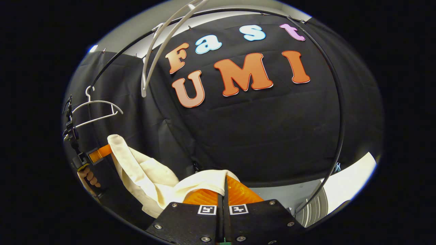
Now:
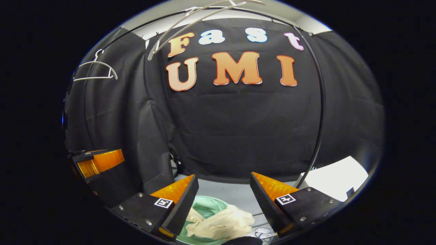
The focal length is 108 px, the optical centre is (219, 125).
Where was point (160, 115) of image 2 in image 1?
[178, 132]
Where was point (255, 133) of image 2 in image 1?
[276, 139]
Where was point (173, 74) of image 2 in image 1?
[181, 90]
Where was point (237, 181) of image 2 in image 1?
[263, 185]
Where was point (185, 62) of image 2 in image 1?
[189, 76]
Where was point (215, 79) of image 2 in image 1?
[224, 91]
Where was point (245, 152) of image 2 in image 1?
[267, 158]
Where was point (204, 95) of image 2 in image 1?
[216, 108]
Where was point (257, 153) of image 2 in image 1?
[279, 158]
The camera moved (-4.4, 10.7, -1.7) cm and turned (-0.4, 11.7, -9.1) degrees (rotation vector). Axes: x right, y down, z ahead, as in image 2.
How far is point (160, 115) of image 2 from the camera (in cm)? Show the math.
In image 1: (178, 132)
Lens distortion: too large to triangulate
Depth by eye ~ 105.4 cm
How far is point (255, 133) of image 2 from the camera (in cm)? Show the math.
In image 1: (276, 139)
Lens distortion: too large to triangulate
Depth by eye ~ 92.7 cm
